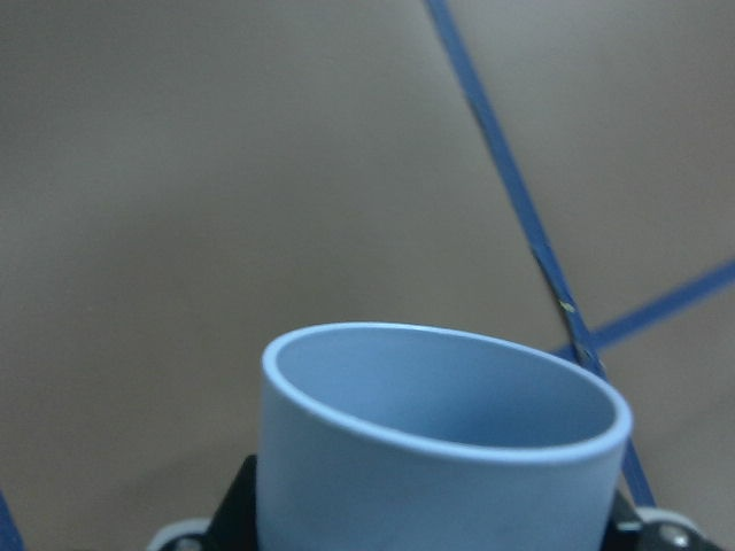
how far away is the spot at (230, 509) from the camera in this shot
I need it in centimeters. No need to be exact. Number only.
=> 11
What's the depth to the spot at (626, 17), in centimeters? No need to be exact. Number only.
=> 25
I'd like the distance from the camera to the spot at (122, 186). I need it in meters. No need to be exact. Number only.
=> 0.19
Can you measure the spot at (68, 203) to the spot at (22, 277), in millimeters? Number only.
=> 30
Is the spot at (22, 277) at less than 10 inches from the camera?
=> yes
